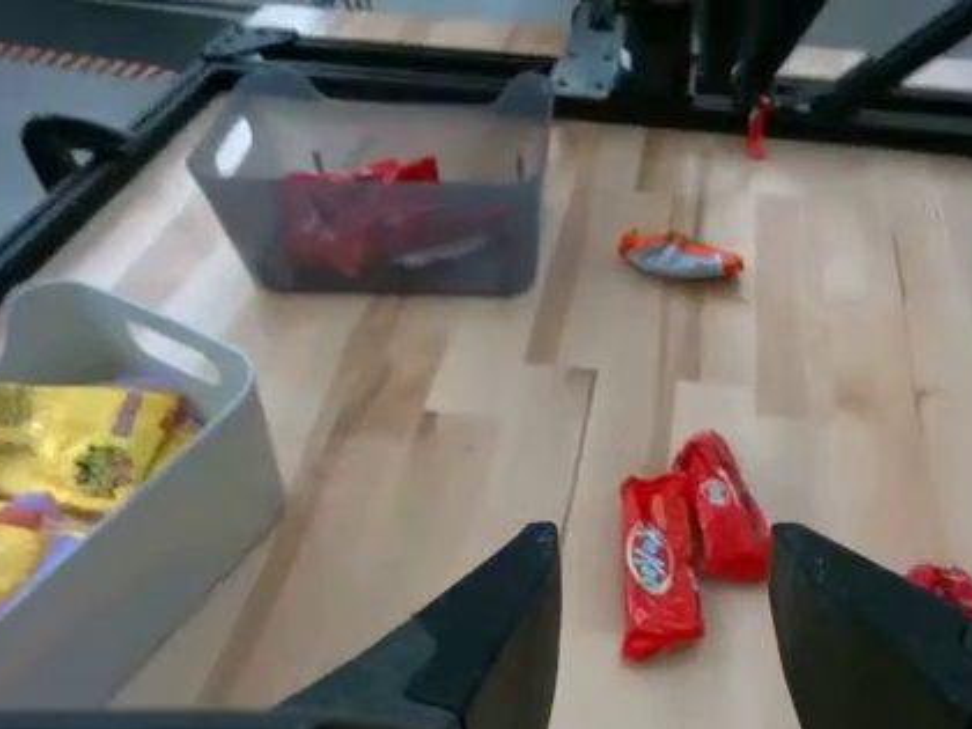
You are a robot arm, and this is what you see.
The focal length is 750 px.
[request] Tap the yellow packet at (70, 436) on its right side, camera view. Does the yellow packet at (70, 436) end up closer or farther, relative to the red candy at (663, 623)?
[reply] farther
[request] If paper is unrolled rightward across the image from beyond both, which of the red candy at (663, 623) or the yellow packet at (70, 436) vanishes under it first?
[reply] the yellow packet
